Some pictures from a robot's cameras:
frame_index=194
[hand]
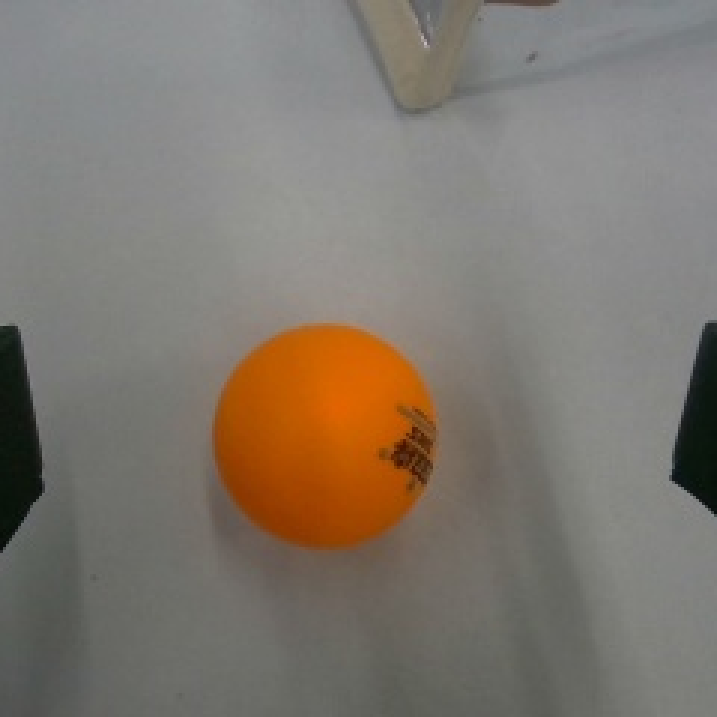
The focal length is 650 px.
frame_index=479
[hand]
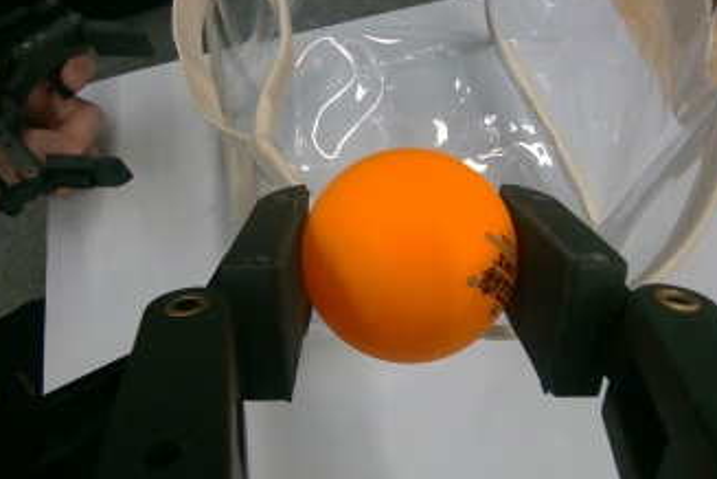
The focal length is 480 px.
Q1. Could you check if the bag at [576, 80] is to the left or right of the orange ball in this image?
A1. right

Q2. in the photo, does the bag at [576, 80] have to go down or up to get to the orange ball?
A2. down

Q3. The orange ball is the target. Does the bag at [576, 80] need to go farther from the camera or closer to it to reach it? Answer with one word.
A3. closer

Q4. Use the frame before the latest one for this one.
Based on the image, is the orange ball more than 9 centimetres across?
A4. no

